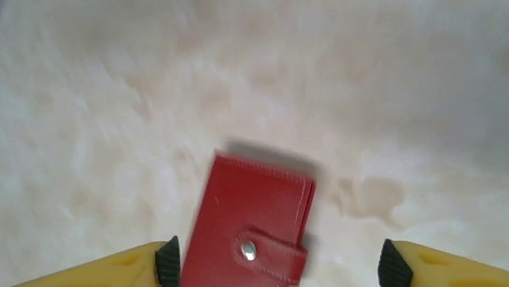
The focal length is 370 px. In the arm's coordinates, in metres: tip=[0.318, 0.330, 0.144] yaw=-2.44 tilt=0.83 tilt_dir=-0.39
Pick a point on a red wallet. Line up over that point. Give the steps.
Red wallet: pixel (245, 254)
Where the gripper would land: (384, 236)
Error right in the picture ≈ -0.080 m
Error up in the picture ≈ -0.011 m
Picture right, in the arm's axes = (cos(yaw), sin(yaw)) = (cos(-2.44), sin(-2.44)) = (-0.764, -0.645)
Picture up, in the arm's axes = (-sin(yaw), cos(yaw)) = (0.645, -0.764)
Move = error right * picture right + error up * picture up = -0.080 * (-0.764, -0.645) + (-0.011) * (0.645, -0.764) = (0.054, 0.060) m
New position = tip + move = (0.318, 0.330) + (0.054, 0.060) = (0.372, 0.390) m
Length of the move = sqrt(0.054^2 + 0.060^2) = 0.081 m
Lined up before moving (within 0.02 m)? 0.081 >= 0.02, so no
